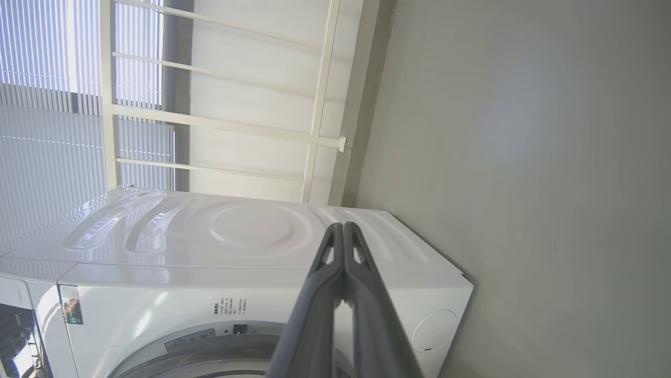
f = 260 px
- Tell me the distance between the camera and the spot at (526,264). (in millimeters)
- 423mm
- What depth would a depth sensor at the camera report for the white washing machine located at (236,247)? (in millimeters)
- 460mm
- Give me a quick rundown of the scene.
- The view is turned sideways, with a white front-loading washing machine along the lower left and a plain grey floor on the right. A white metal rail frame stands against a pale wall near the top, next to slatted blinds. Dark gripper fingers reach in from the bottom, closed together at the tips.
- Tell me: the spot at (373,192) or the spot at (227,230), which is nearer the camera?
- the spot at (227,230)
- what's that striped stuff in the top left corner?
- Vertical slats, like window blinds
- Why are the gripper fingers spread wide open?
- They aren't, the tips are together.
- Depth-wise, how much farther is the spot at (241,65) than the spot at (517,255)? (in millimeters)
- 572mm
